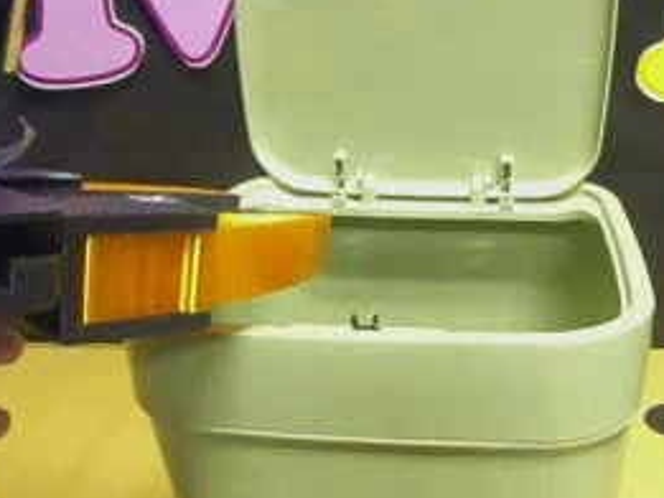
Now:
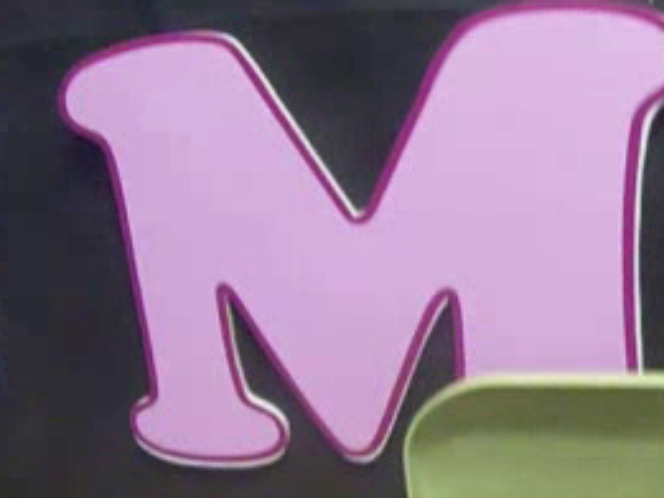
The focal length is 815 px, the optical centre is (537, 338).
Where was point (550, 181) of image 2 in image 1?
out of view
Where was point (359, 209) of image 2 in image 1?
out of view
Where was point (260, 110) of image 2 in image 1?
out of view
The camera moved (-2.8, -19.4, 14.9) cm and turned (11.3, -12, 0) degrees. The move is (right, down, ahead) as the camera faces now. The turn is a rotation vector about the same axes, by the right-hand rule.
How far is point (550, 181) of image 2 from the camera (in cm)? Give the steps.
In image 1: out of view, so can't triangulate
Estimated depth ≈ 40.4 cm
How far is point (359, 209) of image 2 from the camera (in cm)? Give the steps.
In image 1: out of view, so can't triangulate
Estimated depth ≈ 41.9 cm
